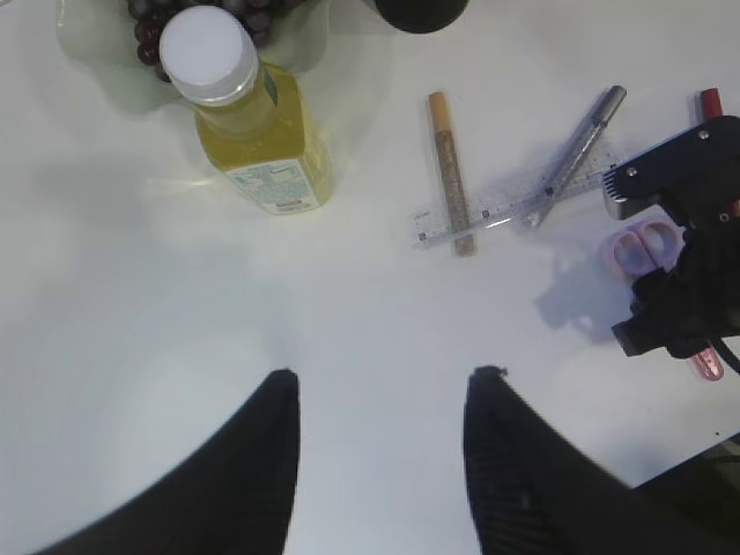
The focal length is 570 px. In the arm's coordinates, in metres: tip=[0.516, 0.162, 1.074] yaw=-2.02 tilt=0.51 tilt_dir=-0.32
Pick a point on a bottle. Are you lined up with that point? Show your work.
Bottle: pixel (258, 135)
Going straight down, the gripper lands at: (405, 359)
Error right in the image: about -0.075 m
Error up in the image: about 0.121 m
Image right, in the arm's axes = (cos(yaw), sin(yaw)) = (cos(-2.02), sin(-2.02)) = (-0.434, -0.901)
Image up, in the arm's axes = (-sin(yaw), cos(yaw)) = (0.901, -0.434)
Move = error right * image right + error up * image up = -0.075 * (-0.434, -0.901) + 0.121 * (0.901, -0.434) = (0.142, 0.015) m
Goal = tip + move = (0.516, 0.162) + (0.142, 0.015) = (0.658, 0.177) m
Distance to move = sqrt(0.142^2 + 0.015^2) = 0.143 m
Lined up (within 0.02 m)? 0.143 >= 0.02, so no
